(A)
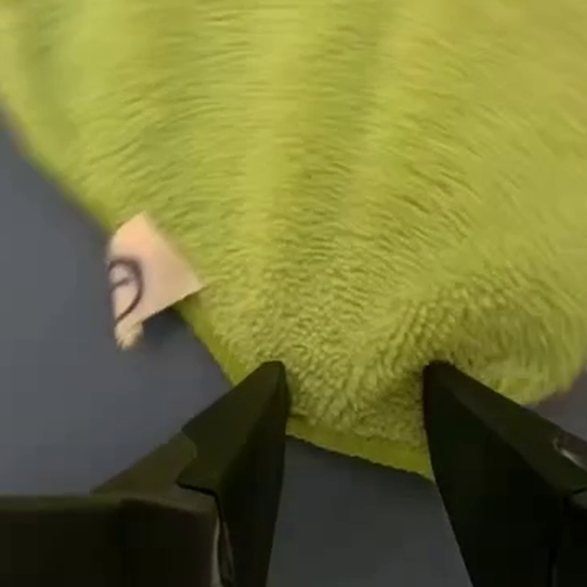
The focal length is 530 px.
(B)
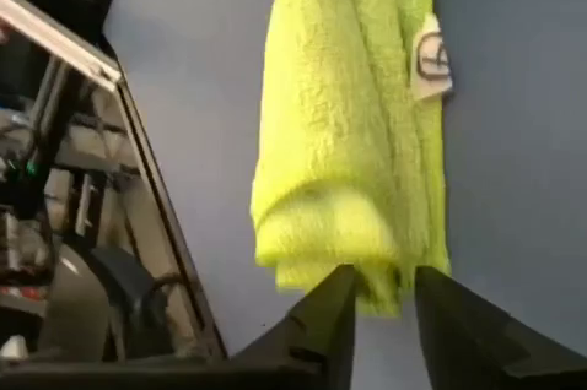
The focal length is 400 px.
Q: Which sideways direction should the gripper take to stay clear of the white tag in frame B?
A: left
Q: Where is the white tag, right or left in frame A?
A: left
